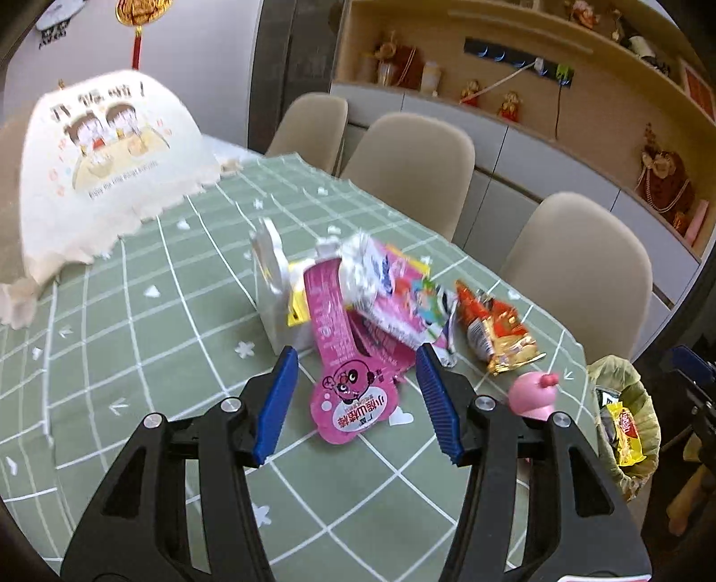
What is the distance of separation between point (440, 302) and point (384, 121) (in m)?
0.81

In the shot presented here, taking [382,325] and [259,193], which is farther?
[259,193]

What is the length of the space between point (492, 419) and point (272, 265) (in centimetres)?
11.6

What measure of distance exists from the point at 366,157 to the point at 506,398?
2.794 ft

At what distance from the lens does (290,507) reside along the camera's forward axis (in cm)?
10.1

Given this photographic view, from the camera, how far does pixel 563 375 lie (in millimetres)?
187

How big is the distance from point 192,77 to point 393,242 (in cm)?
183.0

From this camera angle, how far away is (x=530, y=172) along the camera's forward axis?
687mm

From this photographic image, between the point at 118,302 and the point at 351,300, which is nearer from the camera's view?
the point at 351,300

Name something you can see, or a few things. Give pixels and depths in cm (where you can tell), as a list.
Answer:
- red-gold wrapper (497,331): 18.4 cm
- pink pouch (340,358): 13.4 cm
- green checked tablecloth (148,358): 14.3 cm
- white carton (278,300): 13.5 cm
- bin (613,365)
- colourful pink packet (394,287): 17.1 cm

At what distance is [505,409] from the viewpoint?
6.8 centimetres

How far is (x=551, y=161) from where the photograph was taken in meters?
0.62

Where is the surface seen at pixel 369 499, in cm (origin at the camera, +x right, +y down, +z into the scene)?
(0.7, 11.0, 11.0)

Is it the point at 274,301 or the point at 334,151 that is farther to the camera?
the point at 334,151

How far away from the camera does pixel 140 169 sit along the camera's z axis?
0.842 ft

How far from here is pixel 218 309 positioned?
0.619 feet

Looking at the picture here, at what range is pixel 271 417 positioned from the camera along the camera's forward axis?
76 millimetres

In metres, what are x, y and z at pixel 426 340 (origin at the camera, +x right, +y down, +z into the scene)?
(0.047, 0.035, 0.176)
